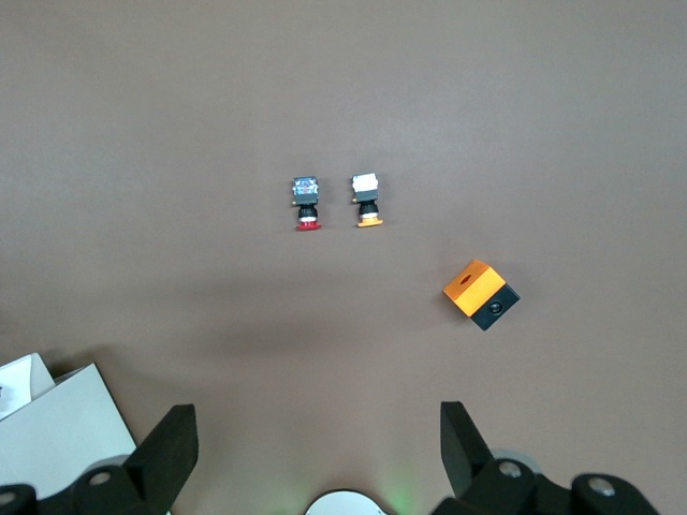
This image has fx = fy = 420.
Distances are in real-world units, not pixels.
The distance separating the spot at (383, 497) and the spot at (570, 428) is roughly 34 cm.
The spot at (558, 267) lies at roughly 66 cm from the camera.
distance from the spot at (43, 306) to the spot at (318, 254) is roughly 46 cm
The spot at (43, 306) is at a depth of 67 cm.
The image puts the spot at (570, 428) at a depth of 70 cm.
